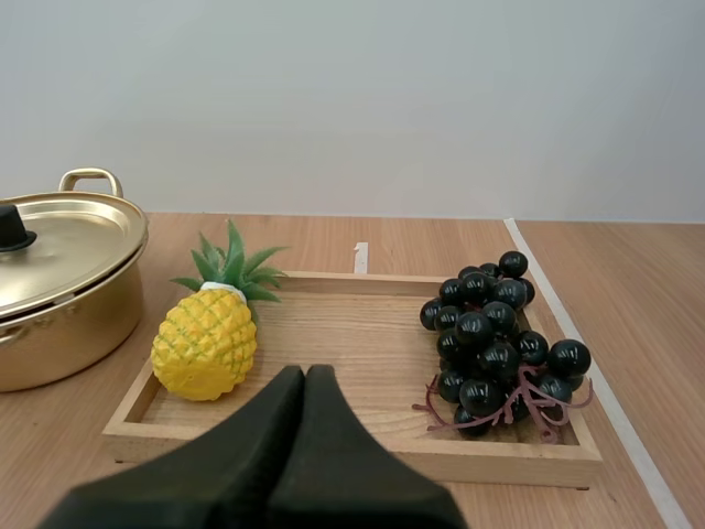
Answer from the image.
What's the range from the camera to pixel 105,471? No need to be exact. Answer in a sentence. -> The image puts pixel 105,471 at a depth of 0.23 m.
Order pixel 603,166 and pixel 614,507 by distance to the camera: which is closest? Answer in a sentence. -> Comparing how far pixel 603,166 and pixel 614,507 are from the camera, the nearer is pixel 614,507.
Does pixel 345,148 appear deeper in the image than pixel 369,374? Answer yes or no. -> yes
distance from camera to pixel 82,338? No need to be exact. Answer in a sentence. -> The depth of pixel 82,338 is 0.27 m.
Depth to pixel 522,57, please. No need to be exact. Answer in a sentence. -> The depth of pixel 522,57 is 0.39 m.
Give me the direct distance from pixel 614,507 to pixel 82,338. No need to be exact. Answer in a sentence. -> The Euclidean distance from pixel 614,507 to pixel 82,338 measures 0.32 m.
